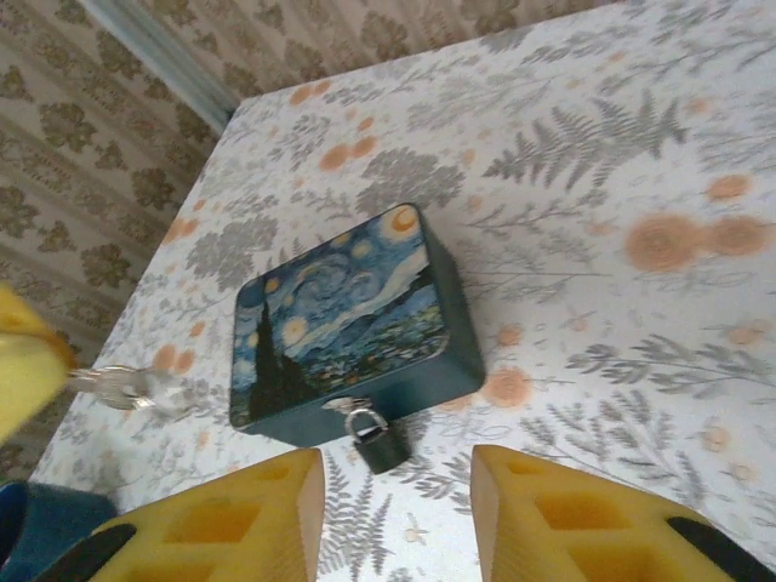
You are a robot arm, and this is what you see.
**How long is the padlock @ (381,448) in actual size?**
50 mm

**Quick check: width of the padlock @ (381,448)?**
28 mm

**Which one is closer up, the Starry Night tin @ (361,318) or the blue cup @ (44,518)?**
the Starry Night tin

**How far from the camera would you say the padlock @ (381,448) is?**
322 mm

